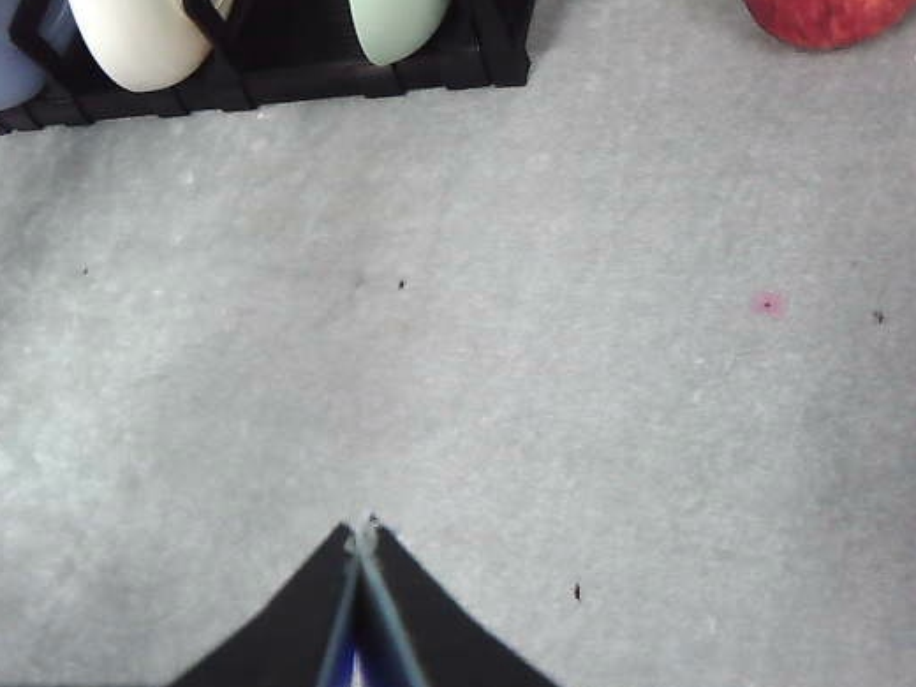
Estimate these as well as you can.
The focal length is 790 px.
left or right for the red apple
Tell me briefly.
=> The red apple? right.
In the picture from the camera on the wrist, what's the up/down difference between the red apple and the gripper's direction line? Tell me briefly.
=> Target offset 9.8 centimeters up.
I need the approach-axis distance from the fingertips to the red apple. Tell me briefly.
=> Approximately 23.2 centimeters.
